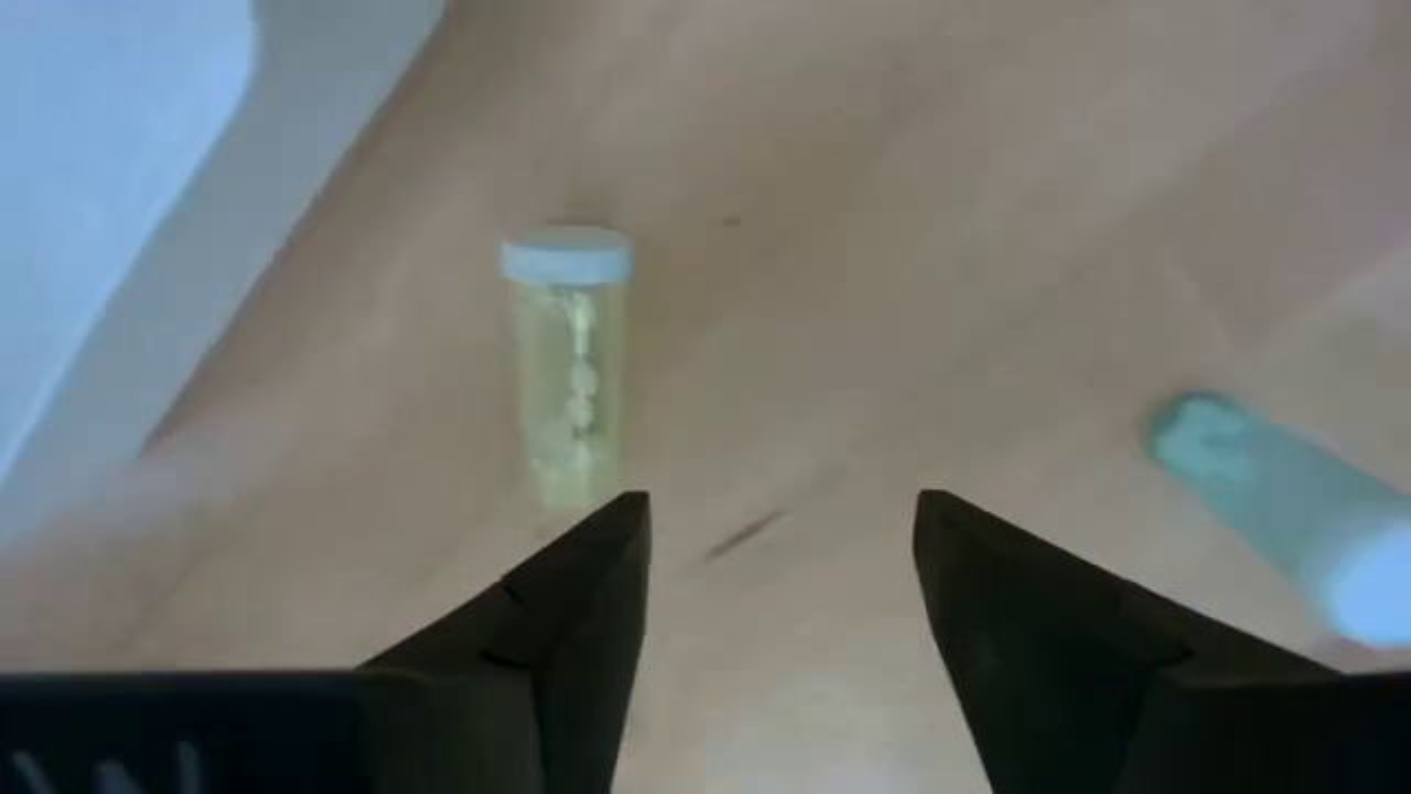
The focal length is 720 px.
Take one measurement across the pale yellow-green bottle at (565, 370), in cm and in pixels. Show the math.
True size ≈ 2.5 cm
Opposite edges: (519, 370), (622, 370)
Size in pixels = 622 - 519 = 103 px
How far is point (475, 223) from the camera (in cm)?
15.9
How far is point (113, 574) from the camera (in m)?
0.200
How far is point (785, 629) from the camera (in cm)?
20.0
